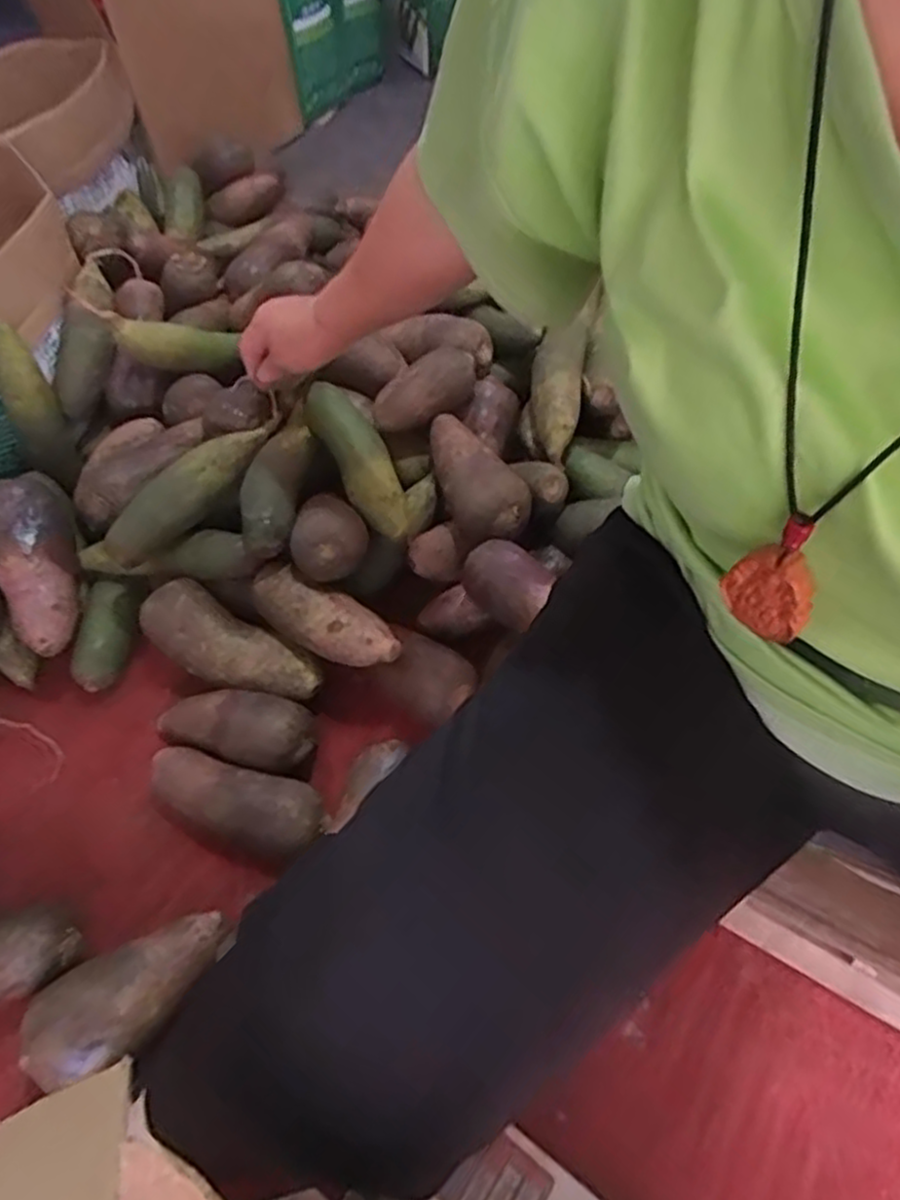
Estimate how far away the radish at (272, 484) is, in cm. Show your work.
Endpoints: (292, 424), (255, 558)
True size ≈ 13.7 cm
Size in pixels = √((292 − 255)² + (558 − 424)²) = 139 px
Focal length ≈ 770 px
Depth = focal length × true size ÷ size in pixels = 770 × 13.7 ÷ 139 = 75.9 cm
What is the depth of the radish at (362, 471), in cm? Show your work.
Endpoints: (317, 381), (403, 539)
True size ≈ 18.5 cm
Size in pixels = √((403 − 317)² + (539 − 381)²) = 180 px
Depth = focal length × true size ÷ size in pixels = 770 × 18.5 ÷ 180 = 79.1 cm
